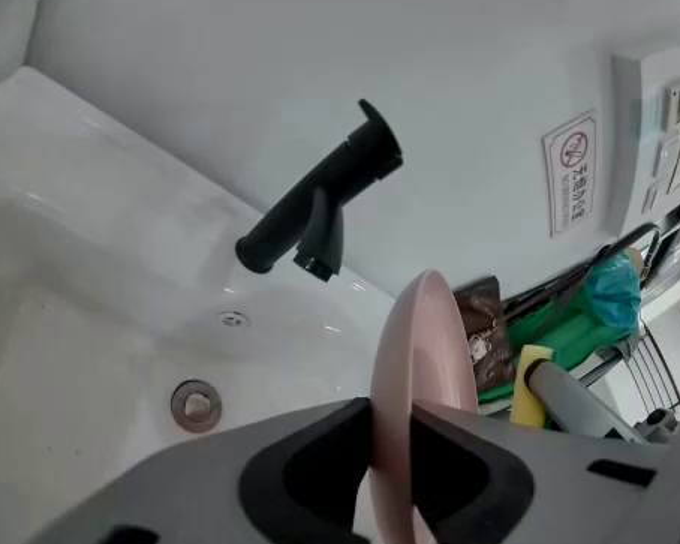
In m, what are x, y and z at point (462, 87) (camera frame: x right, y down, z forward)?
(0.128, -0.214, 0.196)

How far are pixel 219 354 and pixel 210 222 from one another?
0.522 ft

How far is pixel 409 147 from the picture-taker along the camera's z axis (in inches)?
9.96

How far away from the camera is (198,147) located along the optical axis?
0.766ft

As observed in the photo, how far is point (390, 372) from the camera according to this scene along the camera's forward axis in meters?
0.092

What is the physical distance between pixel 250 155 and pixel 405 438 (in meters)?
0.299

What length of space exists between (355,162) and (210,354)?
10.77 inches

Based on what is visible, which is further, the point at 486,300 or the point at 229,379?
the point at 486,300

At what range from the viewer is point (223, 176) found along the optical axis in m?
0.265

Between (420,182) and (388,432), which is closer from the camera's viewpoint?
(388,432)

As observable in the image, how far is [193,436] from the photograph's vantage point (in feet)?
0.674

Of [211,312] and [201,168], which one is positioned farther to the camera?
[201,168]

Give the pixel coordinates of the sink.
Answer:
[33,342]

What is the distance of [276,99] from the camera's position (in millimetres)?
208

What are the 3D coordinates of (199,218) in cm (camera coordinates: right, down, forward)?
(-14.5, -5.6, 22.1)

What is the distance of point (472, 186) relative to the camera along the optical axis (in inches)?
11.46

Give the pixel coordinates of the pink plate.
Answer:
(426,357)

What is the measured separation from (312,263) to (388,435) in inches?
3.67

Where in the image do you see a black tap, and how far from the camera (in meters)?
(324, 200), 0.164 meters

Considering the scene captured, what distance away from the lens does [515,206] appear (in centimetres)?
31.4
